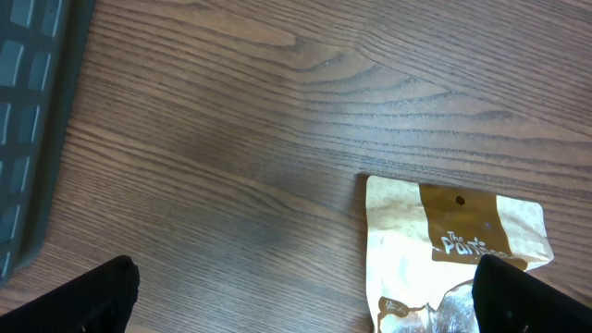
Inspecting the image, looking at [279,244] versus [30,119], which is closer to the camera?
[30,119]

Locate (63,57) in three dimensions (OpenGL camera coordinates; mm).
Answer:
(-172, 81, -218)

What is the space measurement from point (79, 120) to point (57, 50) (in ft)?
0.214

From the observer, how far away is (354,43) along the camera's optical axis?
243 millimetres

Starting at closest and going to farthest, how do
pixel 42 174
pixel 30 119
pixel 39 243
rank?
pixel 30 119, pixel 42 174, pixel 39 243

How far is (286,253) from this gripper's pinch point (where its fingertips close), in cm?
17.4

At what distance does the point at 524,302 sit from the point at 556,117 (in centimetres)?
25.2

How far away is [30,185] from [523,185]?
39.0cm

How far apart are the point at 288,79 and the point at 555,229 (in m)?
0.264

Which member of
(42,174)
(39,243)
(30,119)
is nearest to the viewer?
(30,119)

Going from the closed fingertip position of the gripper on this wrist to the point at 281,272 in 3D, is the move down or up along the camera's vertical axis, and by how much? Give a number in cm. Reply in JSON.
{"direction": "down", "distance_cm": 5.9}

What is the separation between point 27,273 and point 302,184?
262mm

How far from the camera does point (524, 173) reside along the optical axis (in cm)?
25.3

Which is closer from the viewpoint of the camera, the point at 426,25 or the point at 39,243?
the point at 426,25

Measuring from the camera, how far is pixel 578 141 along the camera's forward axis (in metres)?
0.249

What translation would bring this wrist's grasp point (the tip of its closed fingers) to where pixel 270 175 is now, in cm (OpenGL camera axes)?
(-2.2, 2.7, -16.1)

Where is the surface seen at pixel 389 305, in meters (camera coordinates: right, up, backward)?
(0.077, -0.116, -0.250)

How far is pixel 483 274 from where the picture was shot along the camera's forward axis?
0.080 m

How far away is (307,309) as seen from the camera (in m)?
0.269

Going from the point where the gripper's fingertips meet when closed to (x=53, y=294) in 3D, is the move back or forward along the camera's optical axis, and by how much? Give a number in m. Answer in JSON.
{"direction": "back", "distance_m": 0.030}

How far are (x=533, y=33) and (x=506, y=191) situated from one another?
130mm

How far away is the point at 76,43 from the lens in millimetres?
234

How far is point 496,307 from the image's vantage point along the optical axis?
7.9cm

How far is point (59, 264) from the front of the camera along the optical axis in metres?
0.268

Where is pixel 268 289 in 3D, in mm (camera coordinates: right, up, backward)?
(-26, -108, -267)

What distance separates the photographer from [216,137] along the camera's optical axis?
9.95 inches
